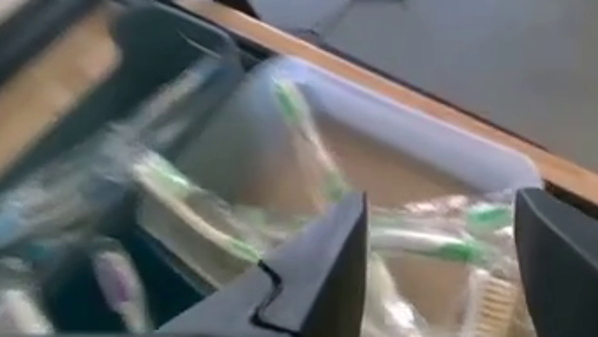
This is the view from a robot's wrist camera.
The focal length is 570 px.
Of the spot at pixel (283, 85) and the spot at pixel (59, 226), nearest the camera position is the spot at pixel (283, 85).
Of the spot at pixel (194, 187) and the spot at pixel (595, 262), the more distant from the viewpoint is the spot at pixel (194, 187).
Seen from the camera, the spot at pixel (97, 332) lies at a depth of 309 millimetres.
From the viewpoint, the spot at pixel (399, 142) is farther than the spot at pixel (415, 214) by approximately 48 millimetres.
